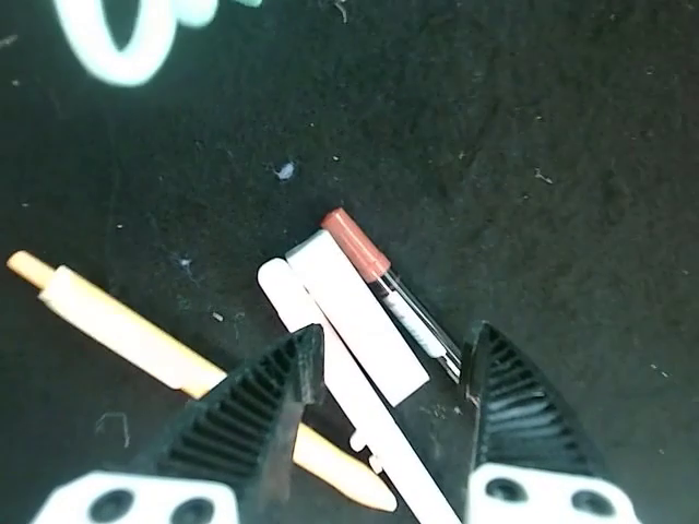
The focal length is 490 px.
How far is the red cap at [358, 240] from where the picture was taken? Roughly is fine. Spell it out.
Seventeen centimetres
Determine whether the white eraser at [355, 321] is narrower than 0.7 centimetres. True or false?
False
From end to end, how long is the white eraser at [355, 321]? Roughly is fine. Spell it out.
Seven centimetres
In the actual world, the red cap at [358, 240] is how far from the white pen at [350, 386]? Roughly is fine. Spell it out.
Five centimetres
